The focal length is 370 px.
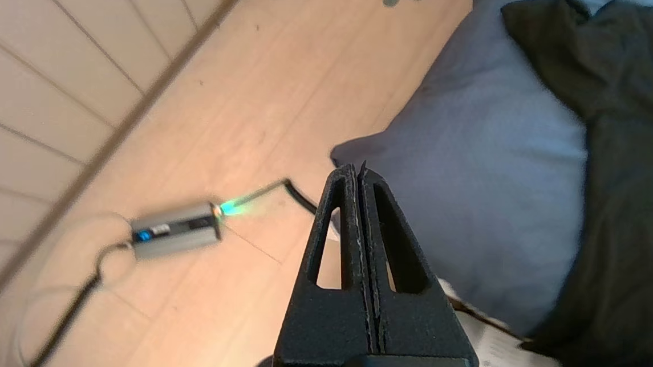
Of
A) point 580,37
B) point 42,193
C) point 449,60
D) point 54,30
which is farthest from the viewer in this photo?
point 42,193

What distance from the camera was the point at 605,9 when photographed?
460 mm

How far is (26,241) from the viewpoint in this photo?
0.999m

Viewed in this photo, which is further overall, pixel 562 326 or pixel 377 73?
pixel 377 73

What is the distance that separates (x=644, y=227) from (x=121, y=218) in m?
1.177

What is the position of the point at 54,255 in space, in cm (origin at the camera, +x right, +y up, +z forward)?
(-80.2, -21.1, 107.3)

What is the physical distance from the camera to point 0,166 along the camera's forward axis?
31.81 inches

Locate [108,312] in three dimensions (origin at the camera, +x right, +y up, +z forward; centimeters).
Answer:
(-62.6, -37.2, 104.6)

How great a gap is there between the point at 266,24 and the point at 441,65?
76.3 centimetres

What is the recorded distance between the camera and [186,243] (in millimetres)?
1001

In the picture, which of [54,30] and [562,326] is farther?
[54,30]

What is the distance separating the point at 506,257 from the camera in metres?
0.476

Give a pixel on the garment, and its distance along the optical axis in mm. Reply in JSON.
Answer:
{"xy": [631, 151], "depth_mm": 447}

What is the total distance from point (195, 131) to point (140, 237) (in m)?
0.344

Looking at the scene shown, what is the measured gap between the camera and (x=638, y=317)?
0.422 meters

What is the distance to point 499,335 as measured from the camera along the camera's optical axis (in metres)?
0.708

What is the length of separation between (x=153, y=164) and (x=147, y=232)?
0.222 metres

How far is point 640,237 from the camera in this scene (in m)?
0.429
